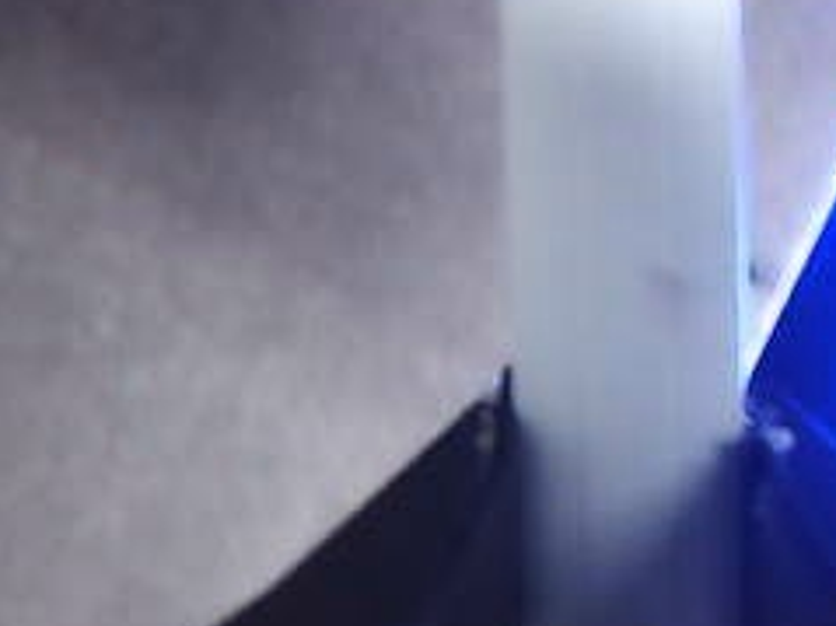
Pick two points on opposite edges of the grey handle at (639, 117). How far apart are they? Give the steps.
Real size ≈ 1.7 cm
Endpoints: (505, 120), (743, 115)
Apparent size = sqrt((743 - 505)^2 + (120 - 115)^2) = 238 px
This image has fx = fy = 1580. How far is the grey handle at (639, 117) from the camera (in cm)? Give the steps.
Distance from the camera = focal length * real size / apparent size = 1580 * 1.7 / 238 = 11.3 cm
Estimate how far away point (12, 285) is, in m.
0.214
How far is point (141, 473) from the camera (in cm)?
21.9
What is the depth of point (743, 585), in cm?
12.0
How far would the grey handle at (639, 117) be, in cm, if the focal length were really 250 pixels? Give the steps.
Distance from the camera = focal length * real size / apparent size = 250 * 1.7 / 238 = 1.8 cm
